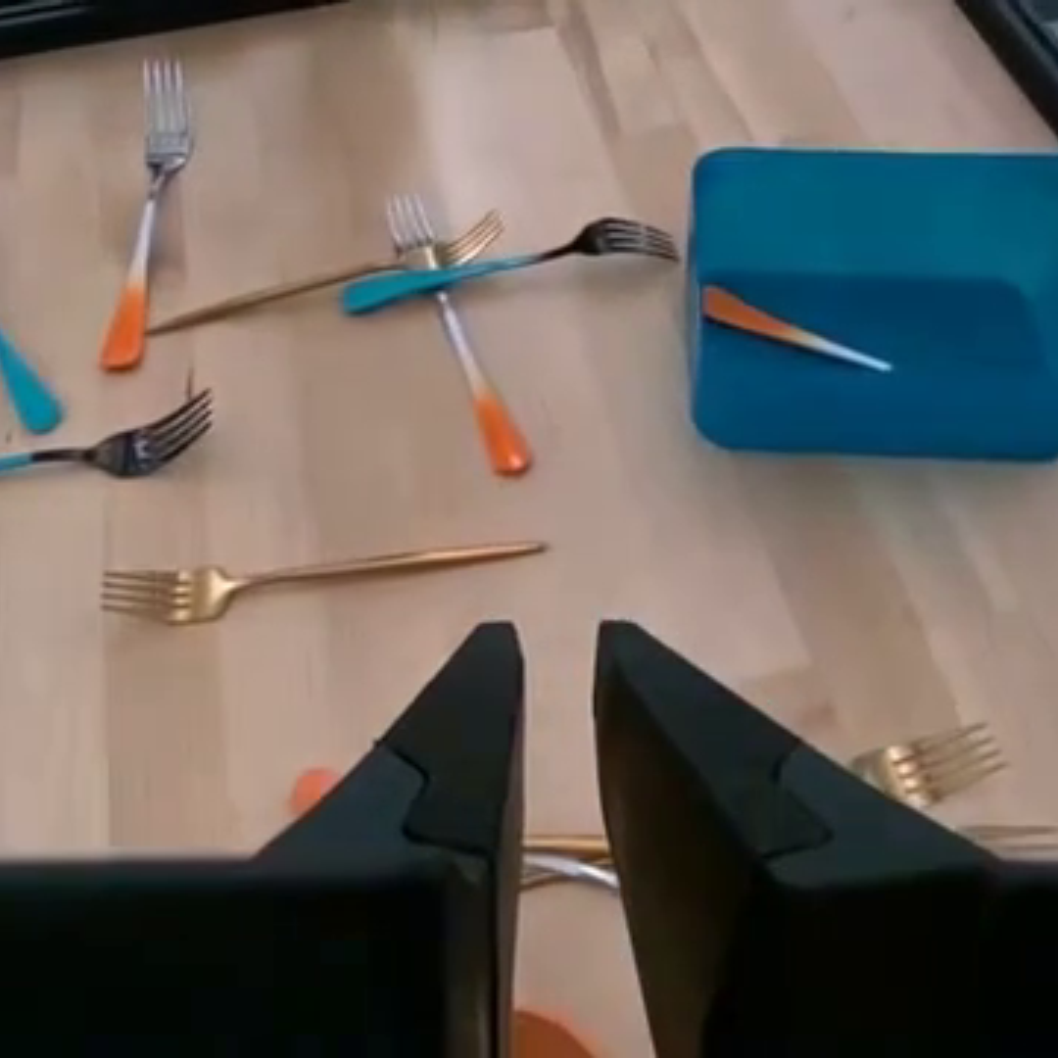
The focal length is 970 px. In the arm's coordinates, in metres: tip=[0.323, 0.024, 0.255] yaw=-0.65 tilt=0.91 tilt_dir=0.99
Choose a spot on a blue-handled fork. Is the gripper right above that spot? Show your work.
Blue-handled fork: pixel (506, 268)
Where the gripper would land: (545, 980)
Offset right in the picture ≈ -0.007 m
Offset up in the picture ≈ 0.328 m
Picture right, in the arm's axes = (cos(yaw), sin(yaw)) = (cos(-0.65), sin(-0.65)) = (0.796, -0.605)
Picture up, in the arm's axes = (-sin(yaw), cos(yaw)) = (0.605, 0.796)
Move = offset right × picture right + offset up × picture up = -0.007 × (0.796, -0.605) + 0.328 × (0.605, 0.796) = (0.193, 0.265) m
New position = tip + move = (0.323, 0.024) + (0.193, 0.265) = (0.516, 0.289) m
Length of the move = √(0.193² + 0.265²) = 0.328 m
Lined up (within 0.02 m)? 0.328 ≥ 0.02, so no
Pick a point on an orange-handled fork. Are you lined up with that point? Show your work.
Orange-handled fork: pixel (456, 330)
Where the gripper would land: (545, 980)
Offset right in the picture ≈ -0.032 m
Offset up in the picture ≈ 0.291 m
Picture right, in the arm's axes = (cos(yaw), sin(yaw)) = (cos(-0.65), sin(-0.65)) = (0.796, -0.605)
Picture up, in the arm's axes = (-sin(yaw), cos(yaw)) = (0.605, 0.796)
Move = offset right × picture right + offset up × picture up = -0.032 × (0.796, -0.605) + 0.291 × (0.605, 0.796) = (0.151, 0.251) m
New position = tip + move = (0.323, 0.024) + (0.151, 0.251) = (0.474, 0.275) m
Length of the move = √(0.151² + 0.251²) = 0.293 m
Lined up (within 0.02 m)? 0.293 ≥ 0.02, so no
